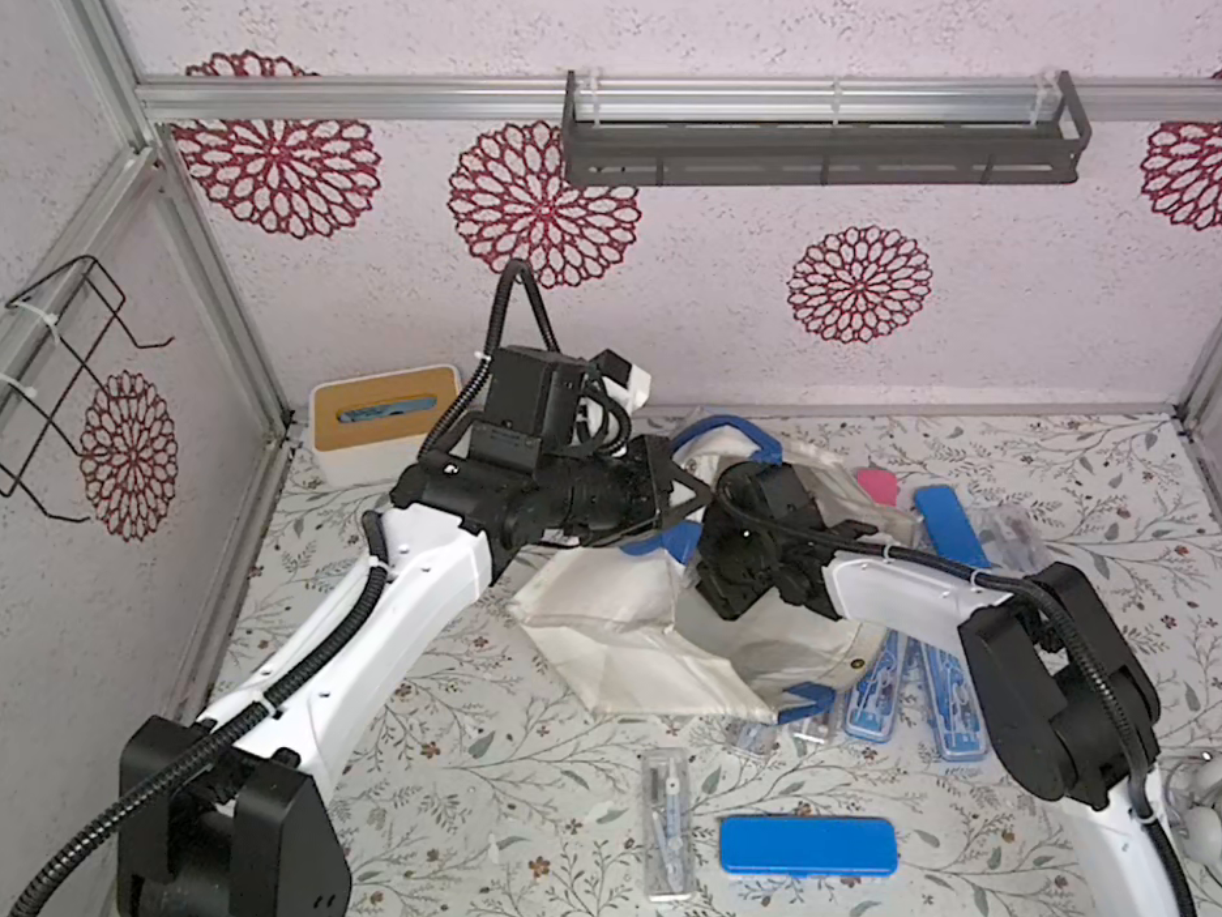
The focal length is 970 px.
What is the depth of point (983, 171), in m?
0.895
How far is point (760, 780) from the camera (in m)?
0.933
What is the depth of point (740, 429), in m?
0.862
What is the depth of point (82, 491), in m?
0.902
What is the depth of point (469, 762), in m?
0.948
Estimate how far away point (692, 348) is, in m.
1.216
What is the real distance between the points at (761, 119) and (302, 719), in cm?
71.7
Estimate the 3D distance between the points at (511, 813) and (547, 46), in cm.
72.8
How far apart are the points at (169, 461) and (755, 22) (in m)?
0.756
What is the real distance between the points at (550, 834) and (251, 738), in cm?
48.8
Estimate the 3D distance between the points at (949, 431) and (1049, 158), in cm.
38.7
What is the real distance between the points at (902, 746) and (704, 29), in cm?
71.2
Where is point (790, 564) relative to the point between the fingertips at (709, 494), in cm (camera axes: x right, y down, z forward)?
6.9, 6.0, 1.1
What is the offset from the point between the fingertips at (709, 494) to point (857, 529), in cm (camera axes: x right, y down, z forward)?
12.4, 3.0, 0.2
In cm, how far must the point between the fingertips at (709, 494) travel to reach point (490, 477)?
25.1
